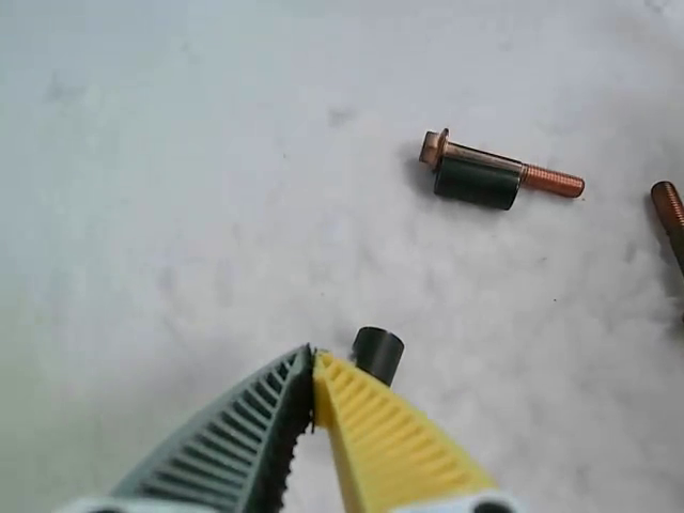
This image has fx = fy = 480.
Operator: Measure how far the loose sleeve at [376, 353] and the surface at [27, 386] are from each other. I need it in mm. Roughly is fine. Don't use digits.
Robot: one hundred twenty-one millimetres
Operator: Estimate depth: the loose sleeve at [376, 353]. I need it in mm. Roughly is fine. Don't use digits.
Robot: one hundred fifty-seven millimetres
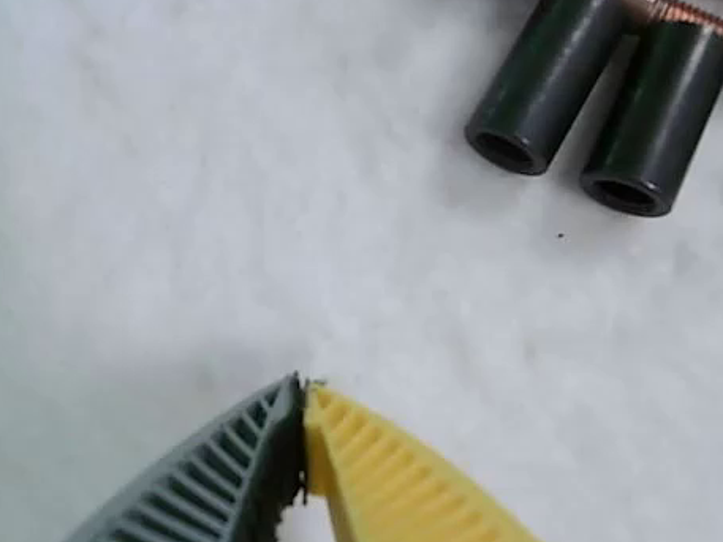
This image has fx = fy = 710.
Operator: Measure how far the surface at [372, 517] and the surface at [280, 422] are from each other. I need it in mm. Roughly is fine. Don't use digits.
Robot: twenty-five millimetres
Operator: Estimate depth: the surface at [677, 30]. I need it in mm. Roughly is fine. Don't use digits.
Robot: one hundred thirty-five millimetres
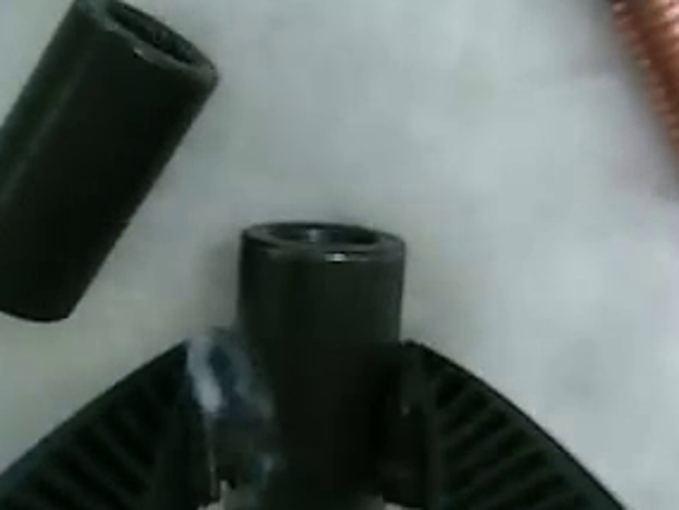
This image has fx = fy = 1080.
Operator: Measure how far the surface at [115, 255] and the upright black sleeve at [312, 290] are from each other. I need it in mm. Roughly is fine. Don't use digits.
Robot: twenty-nine millimetres
Operator: Estimate depth: the upright black sleeve at [312, 290]. I need it in mm. Roughly is fine. Don't use digits.
Robot: one hundred twelve millimetres
